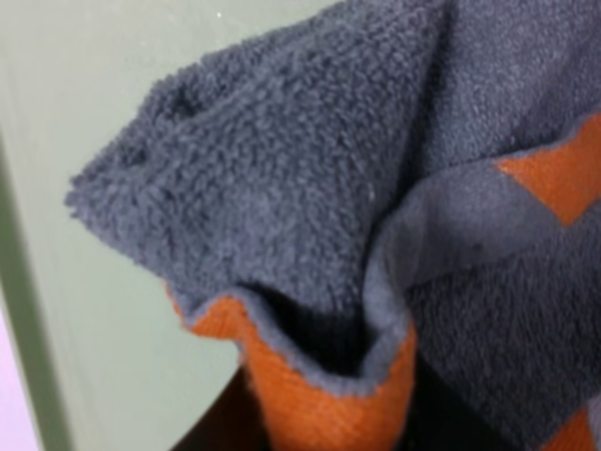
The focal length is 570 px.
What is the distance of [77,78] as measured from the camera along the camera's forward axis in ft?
0.661

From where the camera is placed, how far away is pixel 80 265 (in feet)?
0.724

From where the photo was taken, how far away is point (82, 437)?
24.4 centimetres

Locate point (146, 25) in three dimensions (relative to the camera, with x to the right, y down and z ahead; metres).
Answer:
(-0.051, -0.065, 0.193)

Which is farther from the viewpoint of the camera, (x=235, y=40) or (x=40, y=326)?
(x=40, y=326)

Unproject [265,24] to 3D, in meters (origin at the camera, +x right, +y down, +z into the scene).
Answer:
(-0.011, -0.064, 0.186)

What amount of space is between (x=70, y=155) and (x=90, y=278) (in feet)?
0.157

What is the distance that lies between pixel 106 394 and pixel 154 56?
13.6 cm

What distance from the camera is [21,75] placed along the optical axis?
20.4 cm

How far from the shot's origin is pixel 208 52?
0.192m

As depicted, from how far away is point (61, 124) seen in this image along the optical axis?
0.677 ft

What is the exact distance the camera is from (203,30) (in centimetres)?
19.0

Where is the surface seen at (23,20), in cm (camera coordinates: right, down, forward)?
(-9.5, -6.9, 19.9)

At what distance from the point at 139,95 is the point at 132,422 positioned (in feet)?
0.436

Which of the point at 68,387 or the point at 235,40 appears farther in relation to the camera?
the point at 68,387

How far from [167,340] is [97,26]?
0.384ft

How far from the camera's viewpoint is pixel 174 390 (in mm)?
230

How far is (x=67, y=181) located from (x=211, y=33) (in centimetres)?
7.7

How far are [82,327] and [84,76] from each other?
9.7cm

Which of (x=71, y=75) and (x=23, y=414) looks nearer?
(x=71, y=75)

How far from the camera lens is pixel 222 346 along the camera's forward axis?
0.718ft
